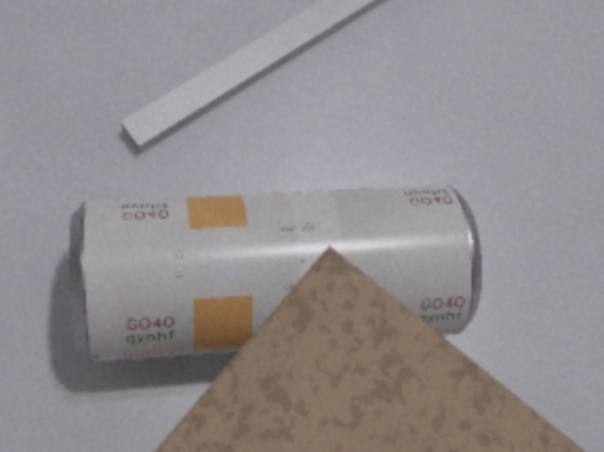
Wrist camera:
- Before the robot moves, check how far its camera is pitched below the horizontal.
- 70°
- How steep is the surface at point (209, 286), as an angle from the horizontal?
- 25°
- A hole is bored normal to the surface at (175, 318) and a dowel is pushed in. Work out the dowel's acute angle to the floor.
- 43°
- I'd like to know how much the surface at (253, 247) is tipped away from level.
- 1°
